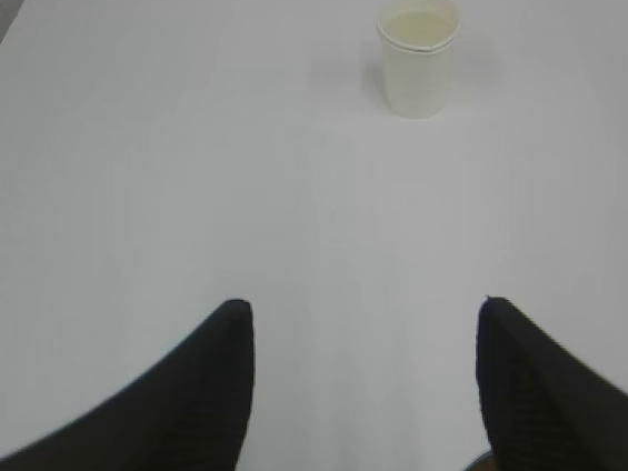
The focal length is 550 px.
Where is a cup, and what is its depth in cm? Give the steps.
Position in the image: (418, 24)
Opposite edges: (382, 56), (448, 56)
Size in the image = 448 - 382 = 66 px
Real size ≈ 5.3 cm
Depth = focal length · real size / size in the image = 550 · 5.3 / 66 = 44.2 cm
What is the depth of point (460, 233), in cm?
41.2
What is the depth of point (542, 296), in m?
0.38
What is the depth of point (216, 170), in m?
0.46
